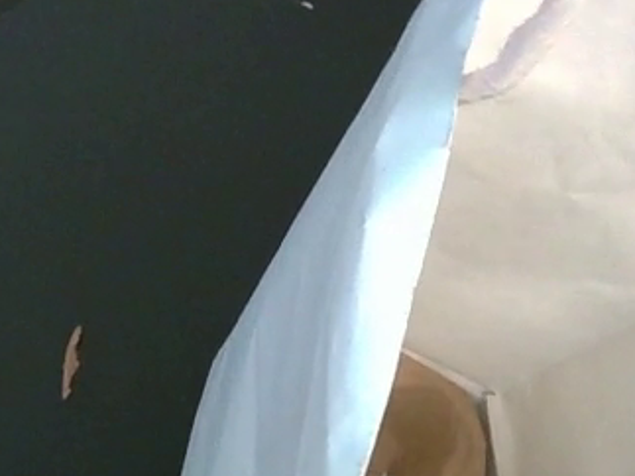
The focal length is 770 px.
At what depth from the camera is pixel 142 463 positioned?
358 mm

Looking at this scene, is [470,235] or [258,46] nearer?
[470,235]

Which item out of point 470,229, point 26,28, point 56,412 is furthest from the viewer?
point 26,28

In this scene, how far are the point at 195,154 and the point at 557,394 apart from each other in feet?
0.83

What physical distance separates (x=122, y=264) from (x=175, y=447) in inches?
4.33

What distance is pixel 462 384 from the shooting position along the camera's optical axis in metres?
0.34

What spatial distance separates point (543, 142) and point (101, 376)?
0.25 meters

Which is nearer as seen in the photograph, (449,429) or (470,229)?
(470,229)

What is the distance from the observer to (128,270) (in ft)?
1.37

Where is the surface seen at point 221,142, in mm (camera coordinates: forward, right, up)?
(466, -57, 55)

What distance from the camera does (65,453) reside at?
1.181 feet

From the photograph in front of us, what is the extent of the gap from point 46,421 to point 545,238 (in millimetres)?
252

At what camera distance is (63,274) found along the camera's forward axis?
0.42 metres

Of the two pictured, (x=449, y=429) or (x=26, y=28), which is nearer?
(x=449, y=429)

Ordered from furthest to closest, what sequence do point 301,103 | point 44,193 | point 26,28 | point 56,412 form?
point 26,28, point 301,103, point 44,193, point 56,412

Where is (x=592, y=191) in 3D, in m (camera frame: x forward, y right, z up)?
(0.244, 0.084, 0.014)

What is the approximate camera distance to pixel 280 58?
503 millimetres

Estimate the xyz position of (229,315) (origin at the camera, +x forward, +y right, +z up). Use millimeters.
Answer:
(402, -46, -41)

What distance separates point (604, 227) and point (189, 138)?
0.28 metres

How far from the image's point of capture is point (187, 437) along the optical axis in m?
0.36

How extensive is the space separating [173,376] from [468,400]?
147mm

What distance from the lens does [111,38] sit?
514mm

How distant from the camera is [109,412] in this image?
1.221 feet
